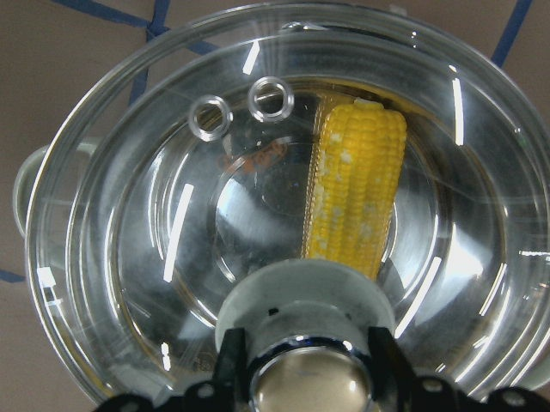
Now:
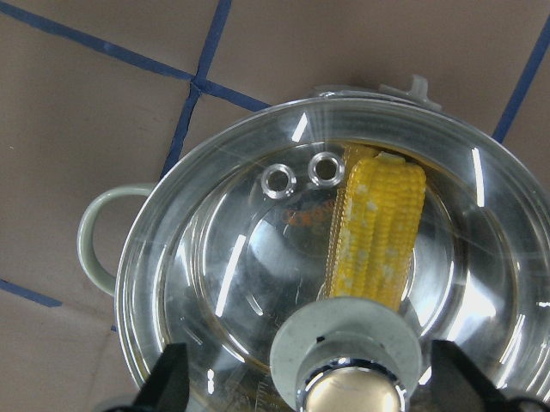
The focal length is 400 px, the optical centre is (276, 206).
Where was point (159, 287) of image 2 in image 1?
[111, 254]
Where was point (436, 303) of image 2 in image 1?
[420, 261]
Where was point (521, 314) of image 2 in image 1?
[508, 267]
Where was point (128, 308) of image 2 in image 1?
[76, 279]
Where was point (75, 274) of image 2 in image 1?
hidden
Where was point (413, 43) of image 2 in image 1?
out of view
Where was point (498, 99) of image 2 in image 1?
[486, 39]
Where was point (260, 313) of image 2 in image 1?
[232, 278]
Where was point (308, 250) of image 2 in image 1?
[282, 211]
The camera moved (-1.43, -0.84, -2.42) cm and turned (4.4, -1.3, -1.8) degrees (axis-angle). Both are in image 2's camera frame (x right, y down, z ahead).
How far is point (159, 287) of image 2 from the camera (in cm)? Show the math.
Same point in image 1: (111, 254)
Lens distortion: small
Without the rotation = (111, 254) rotated by (-4.4, 1.3, 1.8) degrees = (118, 280)
Parallax in x = 118 - 159 = -41 px
Pixels from centre = 118 - 276 = -158 px
Depth = (focal length · move right - pixels from centre · move ahead) / parallax = (400 · (-1.43) - (-158) · (-2.42)) / (-41) = (-572 - 382.36) / (-41) = -954.36 / (-41) = 23.3 cm
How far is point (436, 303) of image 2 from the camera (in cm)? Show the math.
Same point in image 1: (420, 261)
Lens distortion: small
Without the rotation = (420, 261) rotated by (-4.4, 1.3, 1.8) degrees = (430, 298)
Parallax in x = 430 - 436 = -6 px, too small to triangulate
Depth ≈ 30.1 cm
